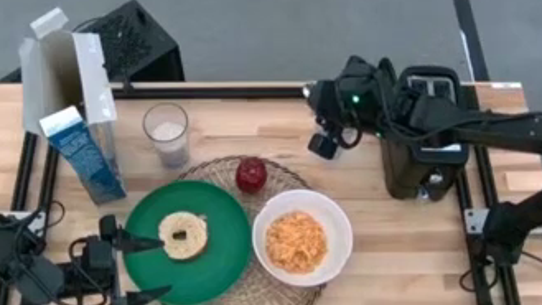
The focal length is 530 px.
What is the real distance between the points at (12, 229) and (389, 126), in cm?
58.8
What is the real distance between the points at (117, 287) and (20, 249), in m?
0.157
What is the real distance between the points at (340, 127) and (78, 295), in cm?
51.8
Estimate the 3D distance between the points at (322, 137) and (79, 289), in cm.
46.2
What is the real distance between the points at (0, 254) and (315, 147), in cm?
52.6
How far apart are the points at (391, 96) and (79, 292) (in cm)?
55.8
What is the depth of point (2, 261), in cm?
78.1
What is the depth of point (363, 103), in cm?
78.8
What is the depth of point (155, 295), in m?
0.823
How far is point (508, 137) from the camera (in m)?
0.707
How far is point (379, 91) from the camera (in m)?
0.776
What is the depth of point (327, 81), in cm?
85.2
